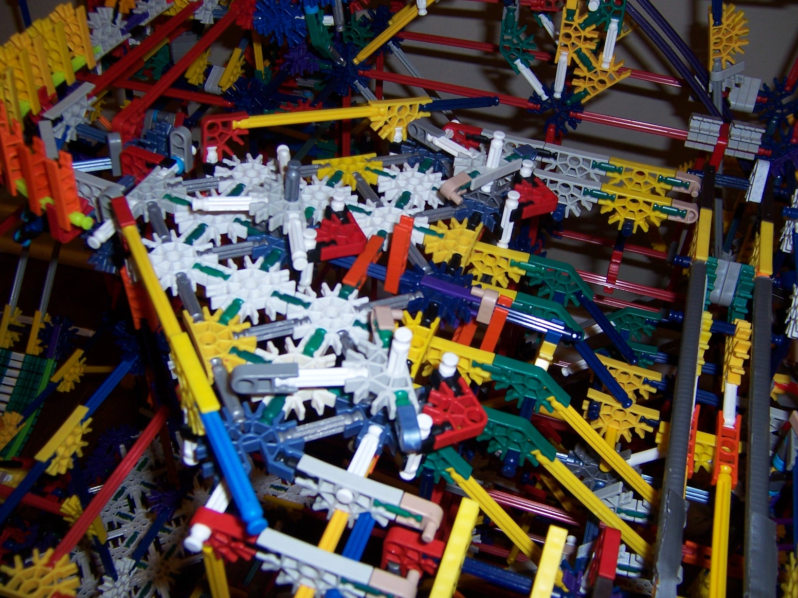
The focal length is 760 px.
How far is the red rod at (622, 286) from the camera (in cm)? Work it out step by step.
Endpoints: (577, 273), (681, 297)
True size ≈ 6.8 cm
Size in the image = √((681 − 577)² + (297 − 273)²) = 107 px
Depth = focal length × true size / size in the image = 760 × 6.8 / 107 = 48.3 cm
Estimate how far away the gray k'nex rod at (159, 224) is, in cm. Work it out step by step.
Endpoints: (150, 202), (164, 241)
True size ≈ 1.9 cm
Size in the image = √((164 − 150)² + (241 − 202)²) = 41 px
Depth = focal length × true size / size in the image = 760 × 1.9 / 41 = 35.2 cm
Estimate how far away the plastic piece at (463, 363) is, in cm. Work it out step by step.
Endpoints: (424, 360), (491, 374)
True size ≈ 3.0 cm
Size in the image = √((491 − 424)² + (374 − 360)²) = 68 px
Depth = focal length × true size / size in the image = 760 × 3.0 / 68 = 33.5 cm
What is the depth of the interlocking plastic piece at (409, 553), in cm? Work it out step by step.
Endpoints: (383, 543), (439, 562)
True size ≈ 2.2 cm
Size in the image = √((439 − 383)² + (562 − 543)²) = 59 px
Depth = focal length × true size / size in the image = 760 × 2.2 / 59 = 28.3 cm
